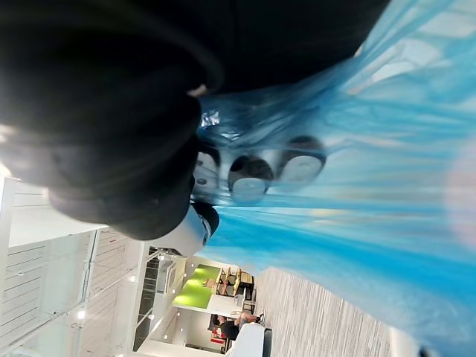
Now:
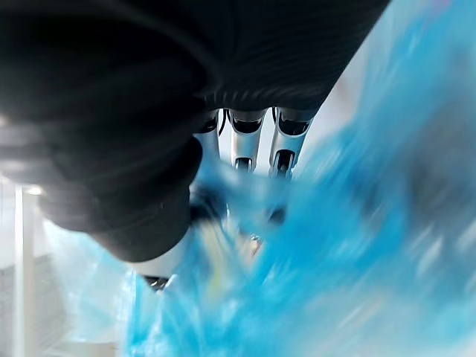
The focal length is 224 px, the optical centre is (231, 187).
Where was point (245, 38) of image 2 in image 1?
on the gripper
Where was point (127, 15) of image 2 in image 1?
on the gripper
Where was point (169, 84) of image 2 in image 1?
on the gripper
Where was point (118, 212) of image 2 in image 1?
on the gripper
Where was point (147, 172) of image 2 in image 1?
on the gripper
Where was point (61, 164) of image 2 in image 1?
on the gripper
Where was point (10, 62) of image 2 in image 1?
on the gripper
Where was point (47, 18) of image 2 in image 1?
on the gripper
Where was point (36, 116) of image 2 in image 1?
on the gripper
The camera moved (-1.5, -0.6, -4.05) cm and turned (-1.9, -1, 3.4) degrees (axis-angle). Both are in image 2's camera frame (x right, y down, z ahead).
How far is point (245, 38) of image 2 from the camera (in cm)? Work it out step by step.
Match in image 1: it moves with the camera, so can't triangulate
Depth ≈ 4.4 cm
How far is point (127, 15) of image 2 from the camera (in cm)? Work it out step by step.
Match in image 1: it moves with the camera, so can't triangulate
Depth ≈ 3.6 cm
